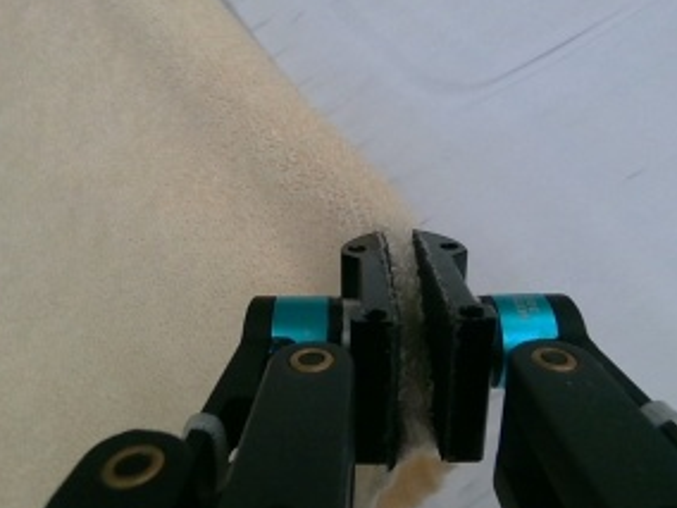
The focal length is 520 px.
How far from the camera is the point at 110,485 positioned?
51 millimetres

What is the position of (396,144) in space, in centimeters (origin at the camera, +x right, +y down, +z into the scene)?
(2.2, -4.1, 19.2)

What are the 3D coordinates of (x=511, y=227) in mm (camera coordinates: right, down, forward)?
(58, -9, 174)

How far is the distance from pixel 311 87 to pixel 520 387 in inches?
6.60

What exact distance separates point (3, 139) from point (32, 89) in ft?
0.08

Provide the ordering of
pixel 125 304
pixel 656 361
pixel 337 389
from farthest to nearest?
pixel 125 304
pixel 656 361
pixel 337 389

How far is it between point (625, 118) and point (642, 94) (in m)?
0.01

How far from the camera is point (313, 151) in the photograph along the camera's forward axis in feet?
0.57

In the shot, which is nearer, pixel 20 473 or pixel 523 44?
pixel 20 473

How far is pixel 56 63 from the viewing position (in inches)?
8.59

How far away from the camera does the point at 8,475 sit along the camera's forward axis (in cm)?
15.7

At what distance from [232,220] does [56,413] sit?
3.21 inches

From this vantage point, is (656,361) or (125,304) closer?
(656,361)

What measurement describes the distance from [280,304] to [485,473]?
0.09m

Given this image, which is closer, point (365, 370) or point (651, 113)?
point (365, 370)

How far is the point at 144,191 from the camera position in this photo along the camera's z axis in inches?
7.29

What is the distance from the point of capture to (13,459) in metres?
0.16

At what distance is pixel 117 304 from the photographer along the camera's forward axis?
0.17 meters

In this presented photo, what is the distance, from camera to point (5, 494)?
0.15 m

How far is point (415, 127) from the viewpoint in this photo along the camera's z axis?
0.637 ft

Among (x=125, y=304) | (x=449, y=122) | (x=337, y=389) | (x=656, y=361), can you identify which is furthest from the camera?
(x=449, y=122)

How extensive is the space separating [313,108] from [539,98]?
8.6 cm

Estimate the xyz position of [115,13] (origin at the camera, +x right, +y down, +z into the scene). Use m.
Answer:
(-0.093, -0.100, 0.216)
